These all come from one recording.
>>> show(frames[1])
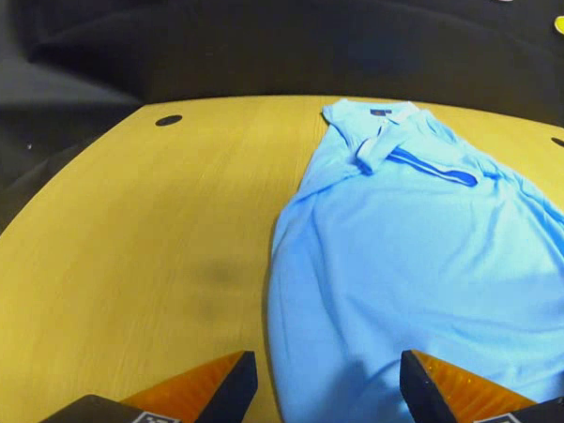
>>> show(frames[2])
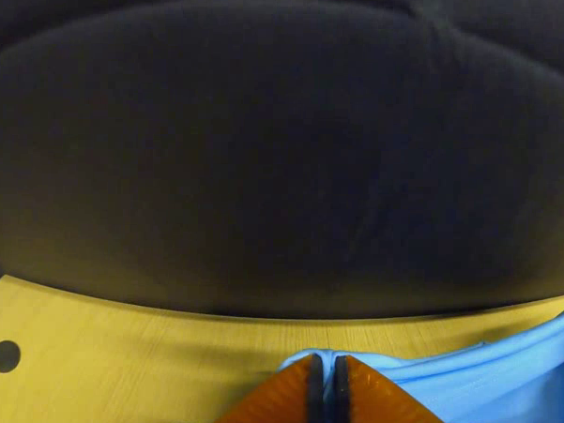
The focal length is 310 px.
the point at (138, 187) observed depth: 0.157 meters
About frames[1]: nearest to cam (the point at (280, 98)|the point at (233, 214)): the point at (233, 214)
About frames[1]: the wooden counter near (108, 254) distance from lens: 0.254 meters
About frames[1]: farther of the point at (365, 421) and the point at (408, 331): the point at (408, 331)
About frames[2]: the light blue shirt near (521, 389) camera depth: 0.132 meters
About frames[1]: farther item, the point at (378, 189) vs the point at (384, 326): the point at (378, 189)
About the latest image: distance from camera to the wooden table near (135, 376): 0.202 meters
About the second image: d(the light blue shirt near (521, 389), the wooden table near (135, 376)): 0.312 meters
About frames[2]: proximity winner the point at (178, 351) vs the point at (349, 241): the point at (349, 241)
